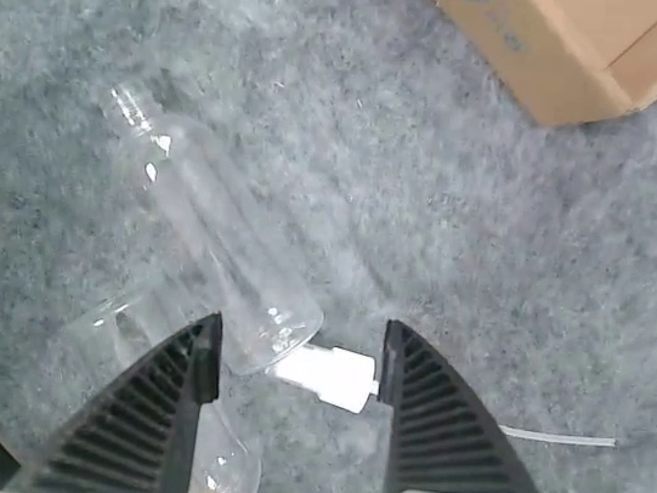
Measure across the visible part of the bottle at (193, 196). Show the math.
True size ≈ 12.6 cm
Edge pixels: (130, 85), (284, 355)
Apparent size = √((284 - 130)² + (355 - 85)²) = 311 px
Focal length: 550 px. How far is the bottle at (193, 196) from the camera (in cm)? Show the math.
Distance = focal length · true size / apparent size = 550 · 12.6 / 311 = 22.3 cm
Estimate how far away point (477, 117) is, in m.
0.23
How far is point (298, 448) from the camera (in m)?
0.24
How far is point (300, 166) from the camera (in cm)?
22.6
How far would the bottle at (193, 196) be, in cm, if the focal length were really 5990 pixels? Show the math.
Distance = focal length · true size / apparent size = 5990 · 12.6 / 311 = 242.7 cm
